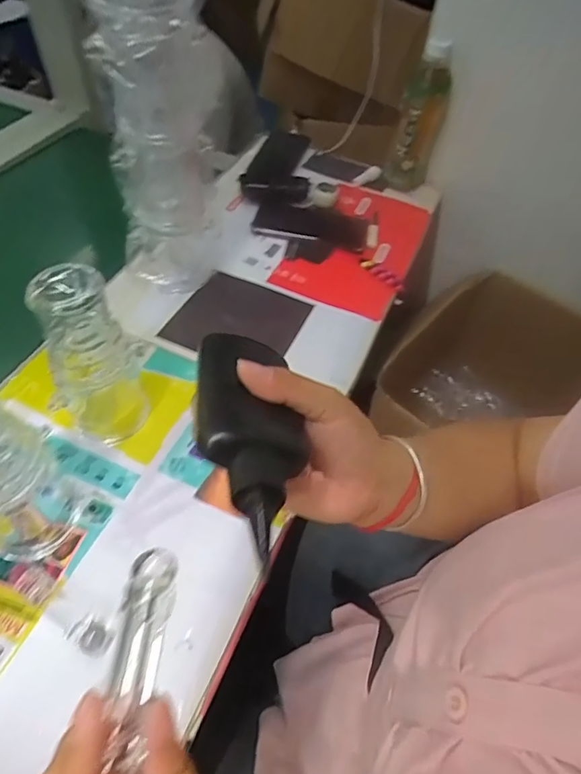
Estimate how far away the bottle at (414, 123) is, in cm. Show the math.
Edges: (441, 39), (402, 191)
Physical span: about 23.6 cm
Apparent span = sqrt((441 - 402)^2 + (191 - 39)^2) = 157 px
Focal length: about 480 px
Distance = focal length * physical span / apparent span = 480 * 23.6 / 157 = 72.2 cm
